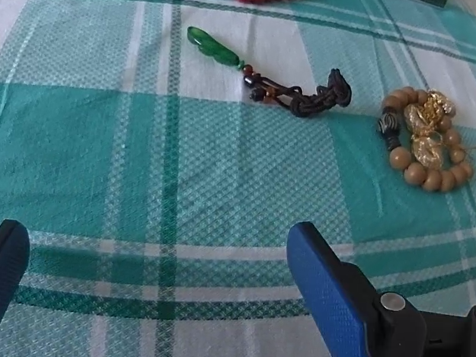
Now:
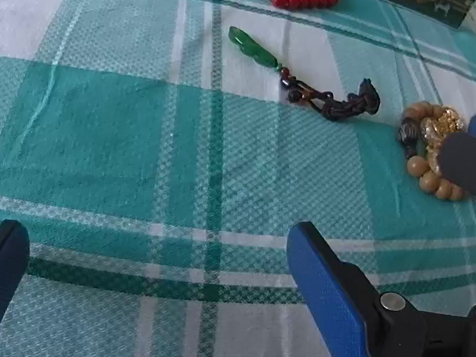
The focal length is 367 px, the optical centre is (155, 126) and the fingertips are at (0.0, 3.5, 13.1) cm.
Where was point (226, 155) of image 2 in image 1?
[182, 163]
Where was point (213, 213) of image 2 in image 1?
[167, 226]
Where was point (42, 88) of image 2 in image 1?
out of view
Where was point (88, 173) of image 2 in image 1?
[37, 191]
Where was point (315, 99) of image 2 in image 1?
[282, 95]
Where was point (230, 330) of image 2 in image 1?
[188, 348]
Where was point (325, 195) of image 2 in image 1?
[294, 198]
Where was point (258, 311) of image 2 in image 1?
[220, 328]
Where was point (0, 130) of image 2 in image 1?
out of view
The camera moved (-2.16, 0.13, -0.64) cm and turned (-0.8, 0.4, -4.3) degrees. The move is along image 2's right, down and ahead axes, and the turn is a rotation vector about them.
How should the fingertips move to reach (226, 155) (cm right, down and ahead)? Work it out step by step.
Same point in image 1: (182, 163)
Lens distortion: small
Corrected for the turn = (182, 163) rotated by (0.8, -0.4, 4.3) degrees = (177, 160)
Shift in x = 177 - 226 = -49 px
Pixels from centre = 177 - 155 = 22 px
Depth = (focal length · move right - pixels from centre · move ahead) / shift = (367 · (-2.16) - 22 · (-0.64)) / (-49) = (-792.72 - (-14.08)) / (-49) = -778.64 / (-49) = 15.9 cm
Right of the camera = (x - centre x) · depth / focal length = (226 - 155) · 15.9 / 367 = 3.1 cm
Down from the camera = (y - centre y) · depth / focal length = (155 - 126) · 15.9 / 367 = 1.3 cm
From the fingertips = (right, down, depth) - fingertips = (3.1, 1.3, 15.9) - (0.0, 3.5, 13.1) = (3.1, -2.2, 2.8) cm
Would closing now pinch that exact spot? no
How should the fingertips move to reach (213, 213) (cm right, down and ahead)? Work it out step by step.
Same point in image 1: (167, 226)
Lens distortion: small
Corrected for the turn = (167, 226) rotated by (0.8, -0.4, 4.3) degrees = (157, 221)
Shift in x = 157 - 213 = -56 px
Pixels from centre = 157 - 155 = 2 px
Depth = (focal length · move right - pixels from centre · move ahead) / shift = (367 · (-2.16) - 2 · (-0.64)) / (-56) = (-792.72 - (-1.28)) / (-56) = -791.44 / (-56) = 14.1 cm
Right of the camera = (x - centre x) · depth / focal length = (213 - 155) · 14.1 / 367 = 2.2 cm
Down from the camera = (y - centre y) · depth / focal length = (213 - 126) · 14.1 / 367 = 3.3 cm
From the fingertips = (right, down, depth) - fingertips = (2.2, 3.3, 14.1) - (0.0, 3.5, 13.1) = (2.2, -0.2, 1.0) cm
Would closing now pinch that exact spot? maybe
